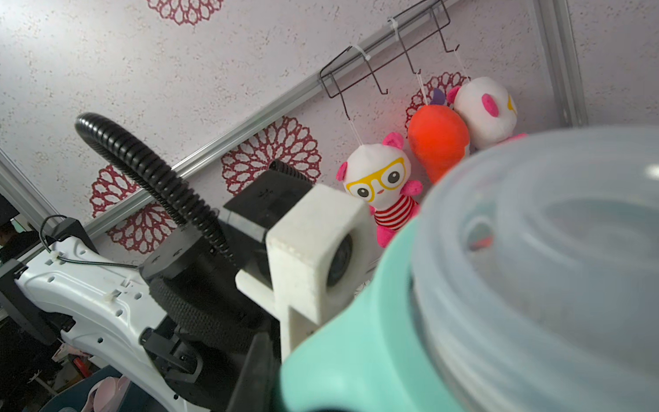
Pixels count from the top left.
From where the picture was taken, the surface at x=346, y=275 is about 9.1 cm away.
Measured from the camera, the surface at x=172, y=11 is 45.3 cm away.
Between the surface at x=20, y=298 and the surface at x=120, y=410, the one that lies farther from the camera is the surface at x=120, y=410.
